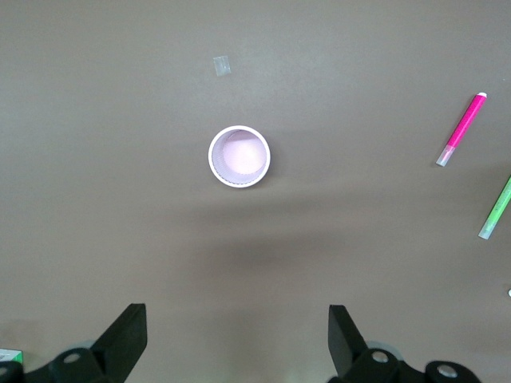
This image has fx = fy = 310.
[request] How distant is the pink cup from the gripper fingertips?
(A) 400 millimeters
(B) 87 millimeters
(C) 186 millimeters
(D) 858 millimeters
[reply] A
